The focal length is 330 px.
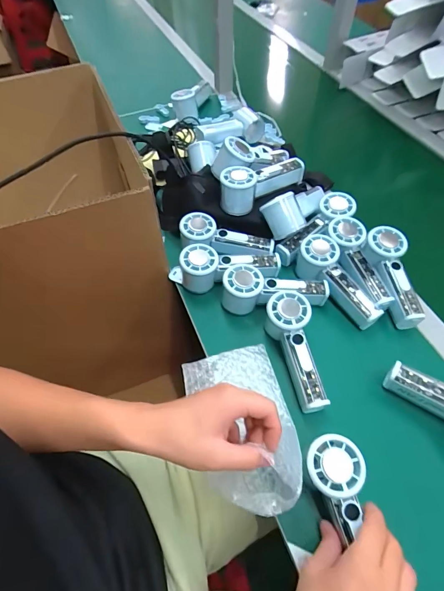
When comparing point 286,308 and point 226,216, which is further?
point 226,216

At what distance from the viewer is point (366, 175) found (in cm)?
111.7

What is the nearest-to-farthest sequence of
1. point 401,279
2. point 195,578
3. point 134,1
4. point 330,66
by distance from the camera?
1. point 195,578
2. point 401,279
3. point 330,66
4. point 134,1

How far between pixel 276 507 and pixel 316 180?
54.7 centimetres

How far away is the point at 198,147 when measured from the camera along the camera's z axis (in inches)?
25.16

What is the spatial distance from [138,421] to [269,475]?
0.170 meters

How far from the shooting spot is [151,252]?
0.503 metres

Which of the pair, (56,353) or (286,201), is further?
(56,353)

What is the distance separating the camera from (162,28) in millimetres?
1308

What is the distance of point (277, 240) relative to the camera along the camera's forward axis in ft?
1.736

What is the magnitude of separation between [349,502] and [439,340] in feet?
0.878

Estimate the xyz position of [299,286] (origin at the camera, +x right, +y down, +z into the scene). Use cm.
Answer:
(11.3, -1.2, 47.7)

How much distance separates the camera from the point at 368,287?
48.4 cm

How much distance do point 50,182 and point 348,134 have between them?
3.057 ft

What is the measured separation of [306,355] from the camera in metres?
0.416

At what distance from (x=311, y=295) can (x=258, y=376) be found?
142 mm

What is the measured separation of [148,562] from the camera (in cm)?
34.5

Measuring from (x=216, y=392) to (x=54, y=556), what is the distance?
0.179 metres

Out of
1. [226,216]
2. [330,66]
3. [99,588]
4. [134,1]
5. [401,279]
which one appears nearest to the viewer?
[99,588]

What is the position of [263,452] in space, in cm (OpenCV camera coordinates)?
(3.9, 14.8, 30.9)

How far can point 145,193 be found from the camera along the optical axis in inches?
15.85

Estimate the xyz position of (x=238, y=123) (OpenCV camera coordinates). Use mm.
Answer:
(37, -373, 714)

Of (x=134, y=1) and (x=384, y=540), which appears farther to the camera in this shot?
(x=134, y=1)
